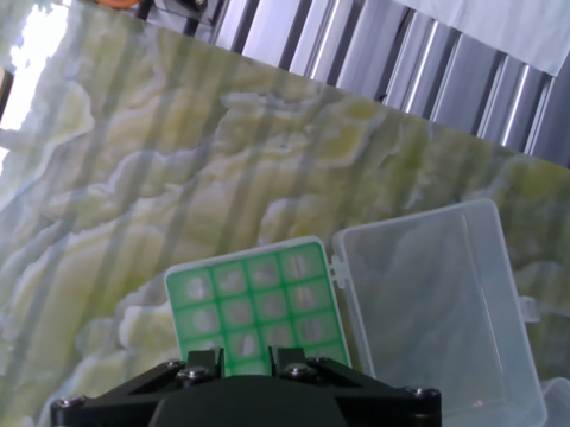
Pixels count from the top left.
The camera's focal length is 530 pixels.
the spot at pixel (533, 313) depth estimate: 42.7 centimetres
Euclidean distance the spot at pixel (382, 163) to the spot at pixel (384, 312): 11.6 centimetres
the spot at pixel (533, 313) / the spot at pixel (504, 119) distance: 15.4 centimetres
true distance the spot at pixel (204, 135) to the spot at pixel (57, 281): 15.9 centimetres
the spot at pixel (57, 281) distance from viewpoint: 40.3 centimetres
